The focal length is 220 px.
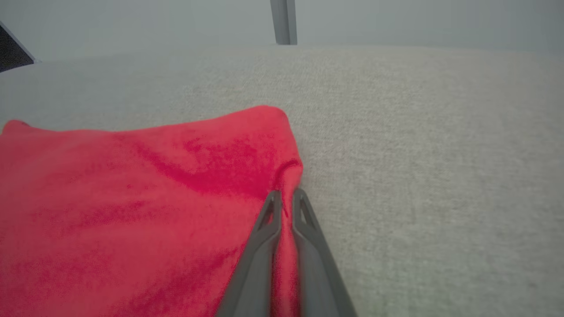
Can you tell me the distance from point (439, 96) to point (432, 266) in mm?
127

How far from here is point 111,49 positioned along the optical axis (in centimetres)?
68.1

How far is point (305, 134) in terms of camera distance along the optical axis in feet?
0.463

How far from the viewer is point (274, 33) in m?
0.539

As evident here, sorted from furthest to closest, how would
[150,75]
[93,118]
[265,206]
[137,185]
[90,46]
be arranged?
[90,46] → [150,75] → [93,118] → [137,185] → [265,206]

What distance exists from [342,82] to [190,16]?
577 millimetres

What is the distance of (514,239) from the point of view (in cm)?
8.9

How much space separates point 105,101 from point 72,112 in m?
0.032

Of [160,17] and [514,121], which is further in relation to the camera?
[160,17]

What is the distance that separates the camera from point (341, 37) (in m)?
0.494

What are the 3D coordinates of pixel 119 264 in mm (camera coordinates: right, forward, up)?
(-65, 87, -36)

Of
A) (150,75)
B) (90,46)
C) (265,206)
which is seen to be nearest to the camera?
(265,206)

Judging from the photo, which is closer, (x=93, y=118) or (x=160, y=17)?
(x=93, y=118)

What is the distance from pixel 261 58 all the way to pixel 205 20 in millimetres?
461

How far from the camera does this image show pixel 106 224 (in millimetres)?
99

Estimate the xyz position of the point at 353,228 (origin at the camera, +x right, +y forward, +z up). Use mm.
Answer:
(33, 100, -24)

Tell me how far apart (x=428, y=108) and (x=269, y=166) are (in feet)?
0.394

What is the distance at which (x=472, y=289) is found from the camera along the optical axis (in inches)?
3.17

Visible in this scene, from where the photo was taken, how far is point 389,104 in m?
0.153

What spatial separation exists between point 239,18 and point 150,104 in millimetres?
471

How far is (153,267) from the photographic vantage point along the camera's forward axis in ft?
0.282

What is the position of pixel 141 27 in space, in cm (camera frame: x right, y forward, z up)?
(-39.7, 60.8, 42.6)
